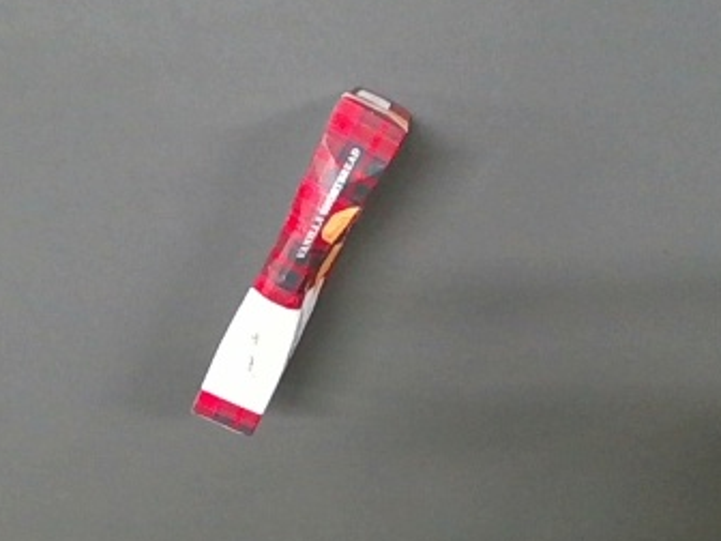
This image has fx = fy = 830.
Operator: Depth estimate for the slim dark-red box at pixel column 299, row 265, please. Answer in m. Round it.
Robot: approx. 0.51 meters
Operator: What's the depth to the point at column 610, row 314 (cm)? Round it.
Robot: approx. 59 centimeters
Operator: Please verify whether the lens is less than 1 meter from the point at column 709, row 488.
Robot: yes
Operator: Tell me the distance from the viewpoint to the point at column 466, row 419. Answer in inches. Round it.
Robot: approx. 24 inches
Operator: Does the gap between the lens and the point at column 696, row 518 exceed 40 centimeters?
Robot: yes
